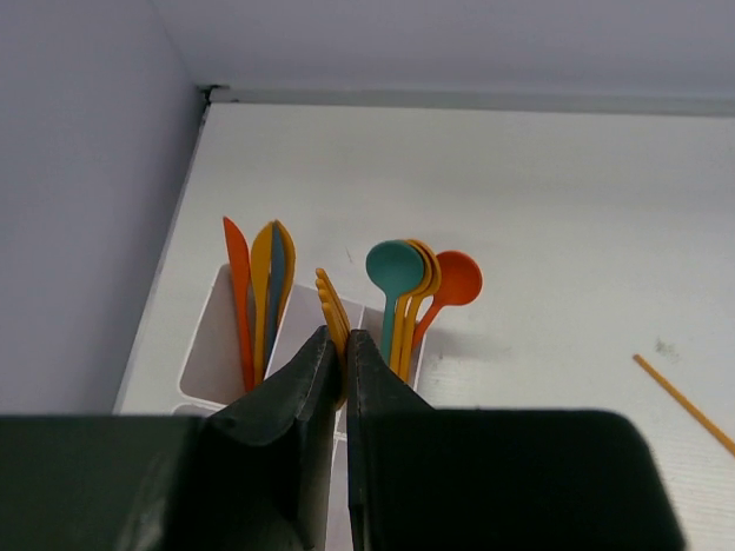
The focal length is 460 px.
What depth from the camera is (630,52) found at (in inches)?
18.32

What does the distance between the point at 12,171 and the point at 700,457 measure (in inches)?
22.52

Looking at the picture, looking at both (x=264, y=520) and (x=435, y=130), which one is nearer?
(x=264, y=520)

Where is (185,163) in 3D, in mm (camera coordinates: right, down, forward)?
(-223, -138, 562)

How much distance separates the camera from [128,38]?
45.2 centimetres

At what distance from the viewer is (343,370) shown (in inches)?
5.15

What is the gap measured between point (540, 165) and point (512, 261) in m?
0.117

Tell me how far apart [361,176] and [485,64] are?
0.181 metres

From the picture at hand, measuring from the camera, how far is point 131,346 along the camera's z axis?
1.592 feet

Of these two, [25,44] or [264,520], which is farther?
[25,44]

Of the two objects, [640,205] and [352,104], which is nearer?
[640,205]

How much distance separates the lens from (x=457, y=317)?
42.4 centimetres

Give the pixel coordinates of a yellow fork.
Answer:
[329, 299]

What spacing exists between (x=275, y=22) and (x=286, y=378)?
1.603 ft

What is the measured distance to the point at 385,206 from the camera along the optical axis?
0.478 m

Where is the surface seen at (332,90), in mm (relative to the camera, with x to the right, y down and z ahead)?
(-42, -222, 553)

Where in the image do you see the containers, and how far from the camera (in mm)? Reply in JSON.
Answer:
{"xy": [214, 349], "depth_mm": 321}

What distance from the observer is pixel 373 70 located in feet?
1.726

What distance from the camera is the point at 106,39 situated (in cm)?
42.1
